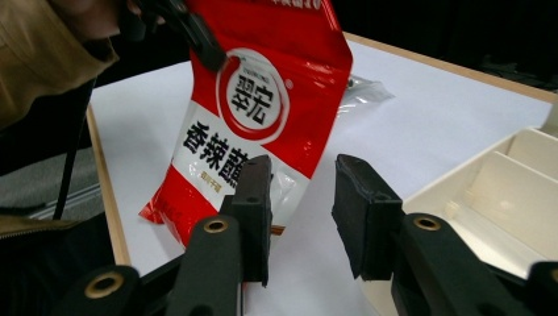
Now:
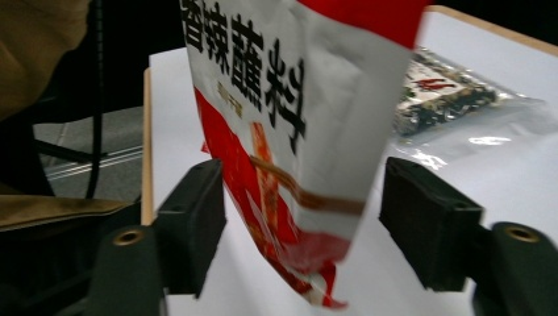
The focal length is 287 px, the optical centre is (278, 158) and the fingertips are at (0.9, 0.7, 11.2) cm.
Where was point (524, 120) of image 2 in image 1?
[366, 94]
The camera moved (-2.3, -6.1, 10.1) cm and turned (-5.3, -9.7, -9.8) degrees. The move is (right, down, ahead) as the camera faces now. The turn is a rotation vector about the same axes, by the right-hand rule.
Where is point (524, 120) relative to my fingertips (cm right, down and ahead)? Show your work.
In image 1: (366, 94)
Lens distortion: small
Without the rotation = (366, 94) rotated by (5.3, 9.7, 9.8) degrees = (439, 82)
Parallax in x = 439 - 524 = -85 px
Pixels from centre = 439 - 278 = 161 px
Depth = (focal length * move right - pixels from centre * move ahead) / parallax = (287 * (-2.3) - 161 * 10.1) / (-85) = (-660.1 - 1626.1) / (-85) = -2286.2 / (-85) = 26.9 cm
Right of the camera ≈ 23.3 cm
Down from the camera ≈ -3.6 cm
From the fingertips = (right, down, depth) - fingertips = (23.3, -3.6, 26.9) - (0.9, 0.7, 11.2) = (22.4, -4.3, 15.7) cm
If I closed now, would that point be between the fingertips? no
